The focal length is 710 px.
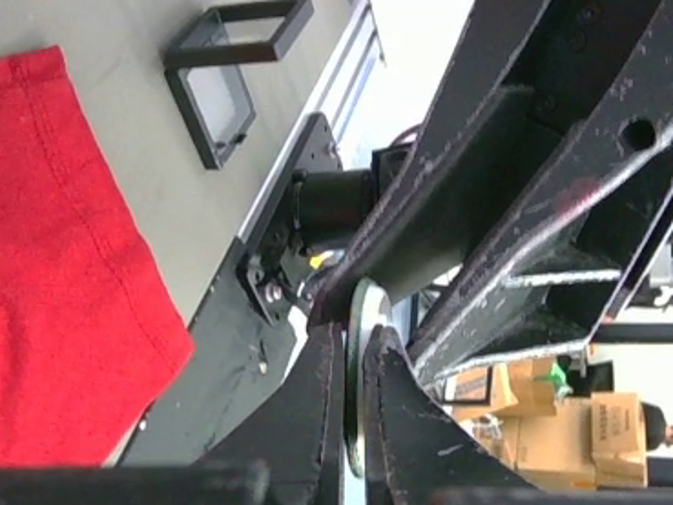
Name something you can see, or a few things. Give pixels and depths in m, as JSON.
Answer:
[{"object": "thin white disc", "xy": [354, 405], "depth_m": 0.103}]

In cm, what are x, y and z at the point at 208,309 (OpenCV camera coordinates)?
(-8.0, 3.5, 45.0)

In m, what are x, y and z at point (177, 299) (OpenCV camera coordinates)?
(-0.093, 0.028, 0.421)

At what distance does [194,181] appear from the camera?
0.44m

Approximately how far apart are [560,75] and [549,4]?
0.02 meters

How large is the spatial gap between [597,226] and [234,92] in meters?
0.33

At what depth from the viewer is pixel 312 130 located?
0.59 meters

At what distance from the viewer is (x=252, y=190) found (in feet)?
1.68

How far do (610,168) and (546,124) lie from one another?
2.5 cm

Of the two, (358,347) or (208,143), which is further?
(208,143)

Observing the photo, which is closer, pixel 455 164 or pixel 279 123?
pixel 455 164

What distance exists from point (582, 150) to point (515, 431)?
13.805 ft

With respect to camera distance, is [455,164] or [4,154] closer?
[455,164]

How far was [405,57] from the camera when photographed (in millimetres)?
810

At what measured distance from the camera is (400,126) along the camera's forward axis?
0.86 metres

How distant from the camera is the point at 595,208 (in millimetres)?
191

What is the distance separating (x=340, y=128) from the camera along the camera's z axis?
26.60 inches

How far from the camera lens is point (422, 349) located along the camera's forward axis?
5.86 inches
